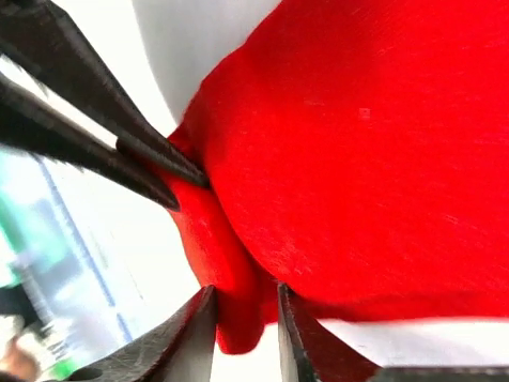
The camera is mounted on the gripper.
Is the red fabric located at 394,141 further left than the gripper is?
No.
